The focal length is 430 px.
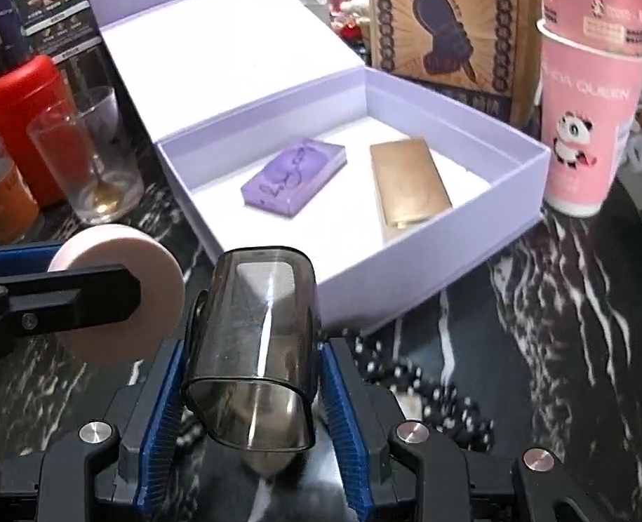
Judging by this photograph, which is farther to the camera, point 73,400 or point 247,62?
point 247,62

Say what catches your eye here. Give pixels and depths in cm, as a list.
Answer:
- smoky translucent case (253, 342): 9.2 cm
- pink round compact (159, 288): 13.7 cm
- black marble table (614, 353): 20.8 cm
- open lavender box (439, 248): 23.6 cm
- purple packet (293, 175): 33.6 cm

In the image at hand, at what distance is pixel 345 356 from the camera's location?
0.348ft

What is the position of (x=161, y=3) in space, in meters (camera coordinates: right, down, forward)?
(-0.179, -0.304, 0.418)

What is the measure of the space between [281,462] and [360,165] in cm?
25.5

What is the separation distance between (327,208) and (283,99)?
0.119 meters

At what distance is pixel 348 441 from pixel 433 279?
179 millimetres

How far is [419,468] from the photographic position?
73 mm

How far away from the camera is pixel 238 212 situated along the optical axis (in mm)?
339

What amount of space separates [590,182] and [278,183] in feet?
0.786

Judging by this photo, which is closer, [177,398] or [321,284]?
[177,398]

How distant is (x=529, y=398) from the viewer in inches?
7.91

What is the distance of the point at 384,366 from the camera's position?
0.662ft

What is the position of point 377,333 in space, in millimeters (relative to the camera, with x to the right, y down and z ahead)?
(33, 41, 244)

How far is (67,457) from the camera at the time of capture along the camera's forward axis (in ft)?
0.207

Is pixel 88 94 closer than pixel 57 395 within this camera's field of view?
No

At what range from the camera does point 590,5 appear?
18.2cm

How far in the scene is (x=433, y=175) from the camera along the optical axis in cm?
27.5
